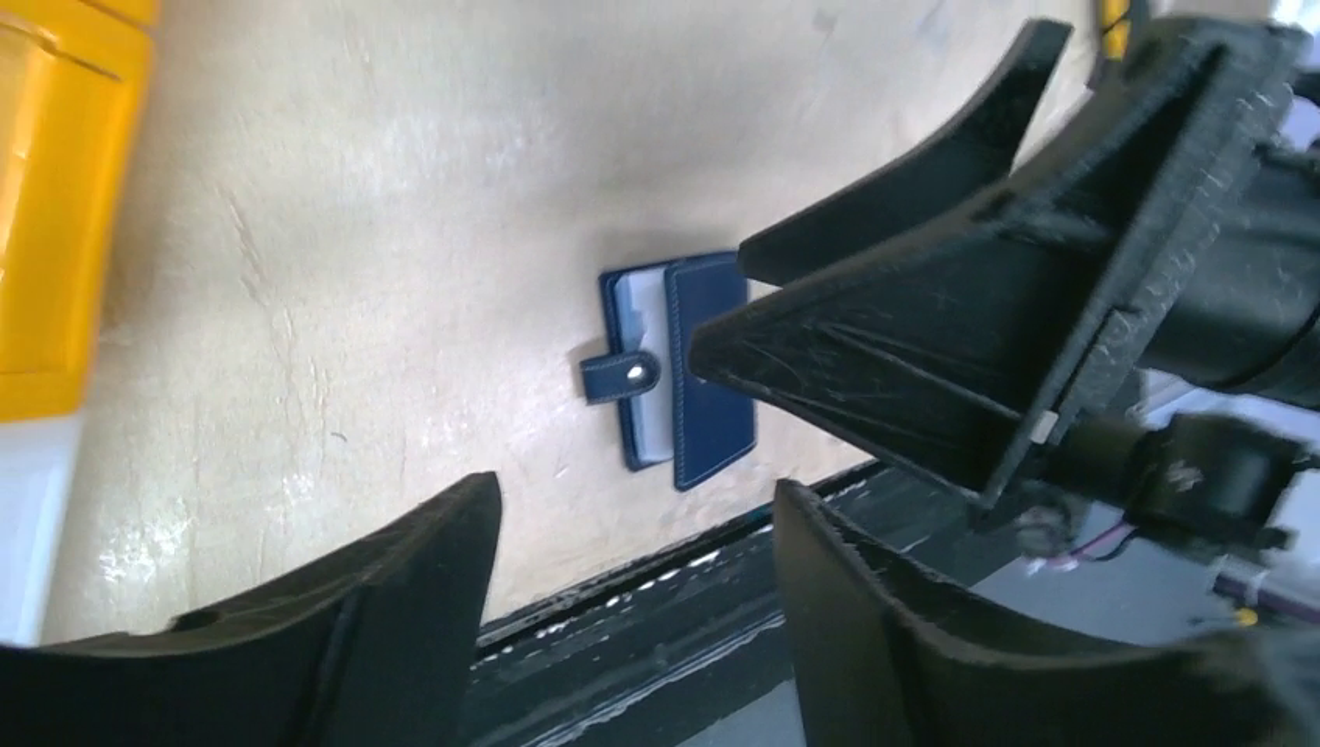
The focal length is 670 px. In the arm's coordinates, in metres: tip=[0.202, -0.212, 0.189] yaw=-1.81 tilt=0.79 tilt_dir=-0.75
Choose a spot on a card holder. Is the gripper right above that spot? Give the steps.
Card holder: at (685, 419)
Where the gripper would land: (475, 371)
Error right in the image ~ 0.100 m
Error up in the image ~ -0.028 m
Image right, in the arm's axes = (cos(yaw), sin(yaw)) = (cos(-1.81), sin(-1.81)) = (-0.237, -0.972)
Image up, in the arm's axes = (-sin(yaw), cos(yaw)) = (0.972, -0.237)
Move = error right * image right + error up * image up = 0.100 * (-0.237, -0.972) + (-0.028) * (0.972, -0.237) = (-0.051, -0.091) m
Target = tip + move = (0.202, -0.212) + (-0.051, -0.091) = (0.151, -0.303) m
Length of the move = sqrt((-0.051)**2 + (-0.091)**2) = 0.104 m
Lined up (within 0.02 m)? 0.104 >= 0.02, so no
